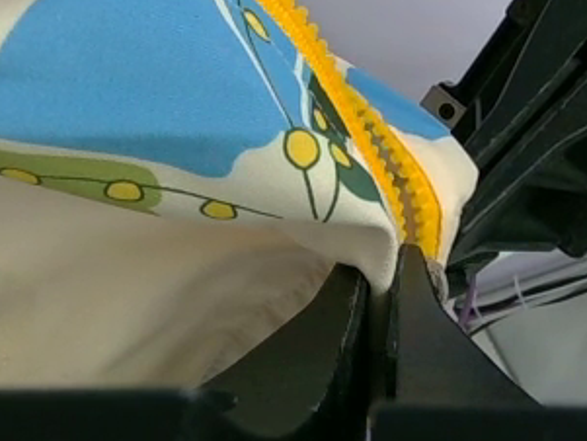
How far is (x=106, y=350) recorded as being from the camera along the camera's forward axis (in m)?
0.170

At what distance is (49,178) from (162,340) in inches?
1.65

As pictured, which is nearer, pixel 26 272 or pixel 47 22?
pixel 47 22

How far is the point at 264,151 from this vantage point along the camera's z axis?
5.41 inches

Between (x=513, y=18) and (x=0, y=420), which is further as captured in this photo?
(x=513, y=18)

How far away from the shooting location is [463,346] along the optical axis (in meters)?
0.092

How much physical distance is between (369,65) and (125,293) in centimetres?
65.7

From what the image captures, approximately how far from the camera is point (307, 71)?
0.489 feet

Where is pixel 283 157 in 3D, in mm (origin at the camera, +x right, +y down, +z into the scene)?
(-1, -11, 137)

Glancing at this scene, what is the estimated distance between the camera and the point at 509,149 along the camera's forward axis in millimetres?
211

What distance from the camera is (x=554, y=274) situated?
0.889 metres

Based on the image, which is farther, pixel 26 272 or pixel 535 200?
pixel 535 200

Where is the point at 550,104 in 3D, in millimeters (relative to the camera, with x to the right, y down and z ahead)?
(75, -34, 212)

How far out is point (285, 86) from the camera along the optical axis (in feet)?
0.472

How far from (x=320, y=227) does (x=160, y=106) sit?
0.116ft

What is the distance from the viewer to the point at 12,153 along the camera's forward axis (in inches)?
5.53

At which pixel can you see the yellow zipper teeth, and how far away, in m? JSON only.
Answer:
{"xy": [305, 36], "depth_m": 0.154}

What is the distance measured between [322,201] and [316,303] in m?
0.030
